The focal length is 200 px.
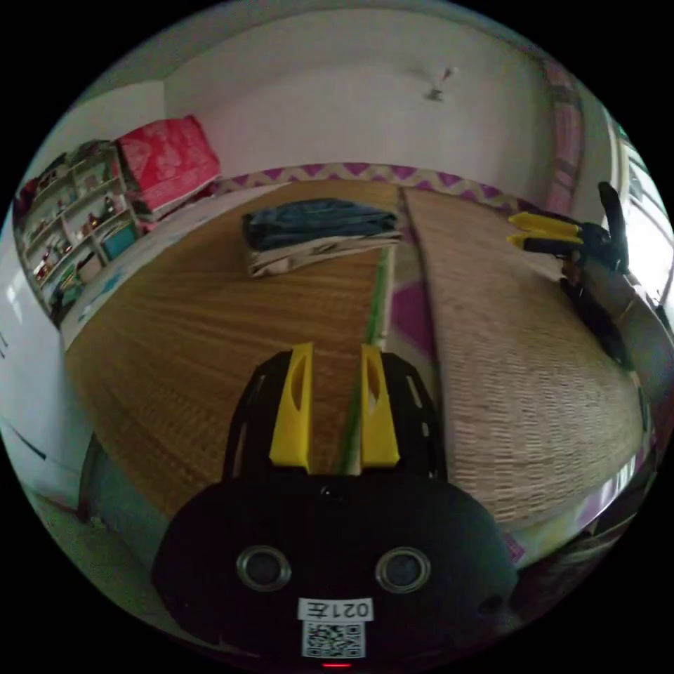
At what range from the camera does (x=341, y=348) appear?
276mm

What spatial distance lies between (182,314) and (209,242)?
0.44m

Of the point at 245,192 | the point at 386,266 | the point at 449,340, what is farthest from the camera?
the point at 245,192

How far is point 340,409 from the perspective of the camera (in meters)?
0.22

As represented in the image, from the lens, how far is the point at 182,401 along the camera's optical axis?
223 mm

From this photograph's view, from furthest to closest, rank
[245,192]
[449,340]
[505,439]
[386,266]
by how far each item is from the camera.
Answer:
[245,192] > [386,266] > [449,340] > [505,439]

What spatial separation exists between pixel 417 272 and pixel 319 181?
162.0 centimetres

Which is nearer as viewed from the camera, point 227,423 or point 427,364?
point 227,423

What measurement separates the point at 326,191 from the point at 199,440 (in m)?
1.38

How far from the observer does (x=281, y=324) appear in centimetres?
30.9

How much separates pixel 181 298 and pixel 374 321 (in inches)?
17.85

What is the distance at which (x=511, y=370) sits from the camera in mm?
253

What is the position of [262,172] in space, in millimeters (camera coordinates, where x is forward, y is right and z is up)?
(1464, -787, 1741)

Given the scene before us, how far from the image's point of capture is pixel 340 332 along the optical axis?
295 millimetres

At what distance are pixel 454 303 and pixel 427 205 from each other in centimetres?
92.5

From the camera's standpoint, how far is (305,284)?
0.37 m

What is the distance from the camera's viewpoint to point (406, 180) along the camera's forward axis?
4.374ft

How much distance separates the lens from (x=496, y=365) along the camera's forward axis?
0.26 m

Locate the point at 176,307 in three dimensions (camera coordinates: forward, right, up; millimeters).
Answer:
(363, -381, 86)

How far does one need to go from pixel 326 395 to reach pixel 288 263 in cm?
30.8

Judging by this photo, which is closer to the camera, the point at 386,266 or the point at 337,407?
the point at 337,407

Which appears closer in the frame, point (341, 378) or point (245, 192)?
point (341, 378)

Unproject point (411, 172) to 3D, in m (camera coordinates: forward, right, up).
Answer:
(1.269, 0.616, 1.494)
